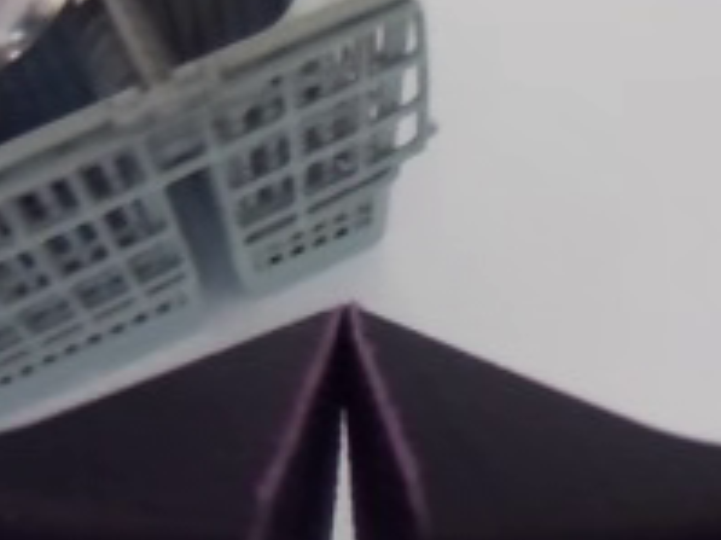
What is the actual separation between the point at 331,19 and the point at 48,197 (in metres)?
0.067

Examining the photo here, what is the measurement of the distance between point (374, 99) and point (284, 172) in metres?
0.028

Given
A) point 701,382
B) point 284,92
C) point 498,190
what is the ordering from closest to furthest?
point 284,92
point 701,382
point 498,190

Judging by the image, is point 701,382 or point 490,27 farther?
point 490,27

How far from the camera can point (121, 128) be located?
0.151m

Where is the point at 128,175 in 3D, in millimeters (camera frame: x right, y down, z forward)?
(-48, -18, 164)

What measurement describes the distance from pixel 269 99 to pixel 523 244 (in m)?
0.120

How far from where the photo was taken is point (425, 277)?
0.255m

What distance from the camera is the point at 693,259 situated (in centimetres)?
25.8

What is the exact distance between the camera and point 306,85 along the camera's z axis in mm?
170

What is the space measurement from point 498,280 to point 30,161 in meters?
0.154

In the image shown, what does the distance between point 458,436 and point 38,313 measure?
15.2 cm

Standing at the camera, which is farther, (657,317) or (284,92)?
(657,317)

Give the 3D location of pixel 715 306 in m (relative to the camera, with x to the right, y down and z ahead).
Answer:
(0.114, 0.015, 0.251)

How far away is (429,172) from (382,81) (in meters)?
0.092

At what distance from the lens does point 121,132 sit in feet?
0.498

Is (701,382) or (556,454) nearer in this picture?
(556,454)

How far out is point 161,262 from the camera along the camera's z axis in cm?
20.3

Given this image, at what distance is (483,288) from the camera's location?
0.254m

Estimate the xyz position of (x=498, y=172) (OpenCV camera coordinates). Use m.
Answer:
(0.046, -0.032, 0.271)

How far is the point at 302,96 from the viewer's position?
0.172 meters

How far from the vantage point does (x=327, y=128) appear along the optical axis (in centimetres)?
19.0

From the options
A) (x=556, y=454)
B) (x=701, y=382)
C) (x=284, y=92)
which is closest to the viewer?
(x=556, y=454)
